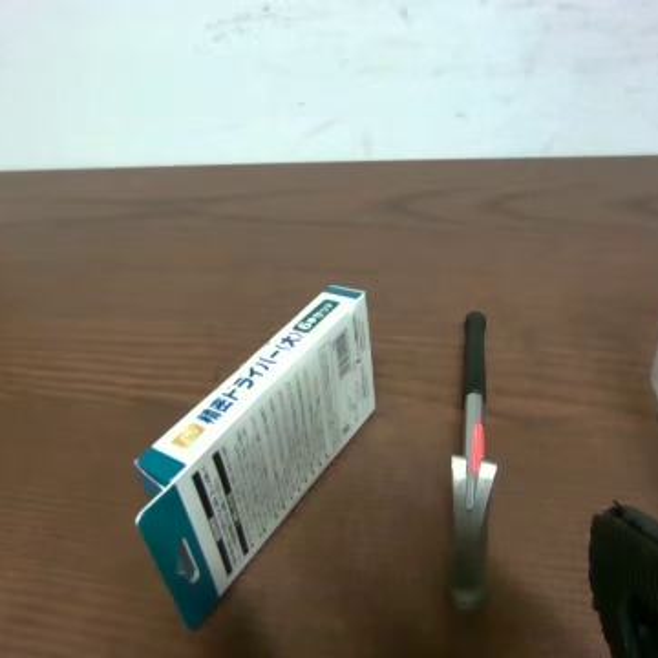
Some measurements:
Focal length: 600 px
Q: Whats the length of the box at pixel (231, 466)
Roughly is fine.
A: Around 6 in, longest side.
